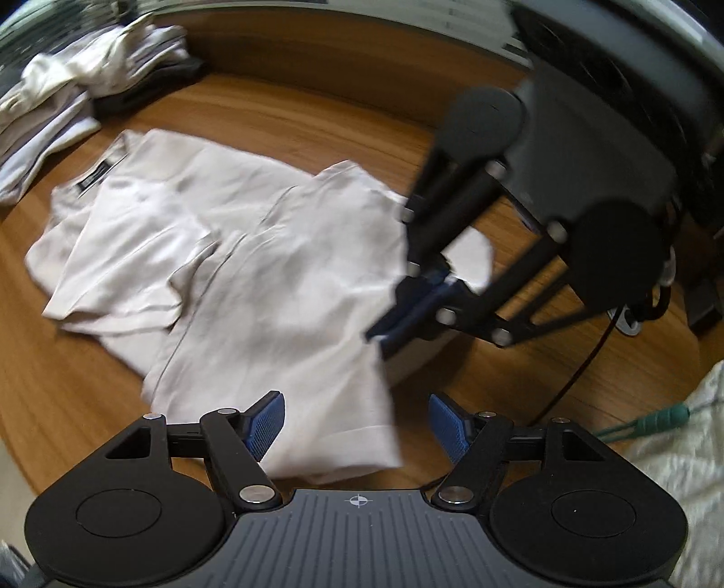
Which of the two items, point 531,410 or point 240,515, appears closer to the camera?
point 240,515

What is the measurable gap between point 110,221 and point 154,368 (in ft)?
0.512

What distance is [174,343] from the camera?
19.3 centimetres

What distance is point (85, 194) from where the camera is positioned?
26.6 centimetres

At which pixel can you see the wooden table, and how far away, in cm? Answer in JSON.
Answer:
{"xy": [316, 121], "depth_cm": 35.5}

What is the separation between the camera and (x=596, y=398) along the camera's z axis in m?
0.230

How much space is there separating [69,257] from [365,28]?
39.4 centimetres

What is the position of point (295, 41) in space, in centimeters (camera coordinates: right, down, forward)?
(-8.3, -35.4, 33.0)

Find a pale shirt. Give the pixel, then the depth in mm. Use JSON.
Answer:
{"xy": [254, 271], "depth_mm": 217}

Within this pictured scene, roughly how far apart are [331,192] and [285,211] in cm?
4.1

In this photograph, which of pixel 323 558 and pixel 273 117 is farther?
pixel 273 117

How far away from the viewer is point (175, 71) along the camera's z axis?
1.204ft

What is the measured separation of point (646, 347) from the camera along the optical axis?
0.262 m

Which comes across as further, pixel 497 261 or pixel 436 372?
pixel 497 261

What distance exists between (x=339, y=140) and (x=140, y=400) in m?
0.318

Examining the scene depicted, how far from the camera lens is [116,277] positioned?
211 millimetres

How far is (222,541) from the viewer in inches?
1.71

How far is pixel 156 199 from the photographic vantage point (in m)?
0.248

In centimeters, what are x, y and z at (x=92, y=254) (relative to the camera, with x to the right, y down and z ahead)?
(-22.5, -5.0, 21.8)
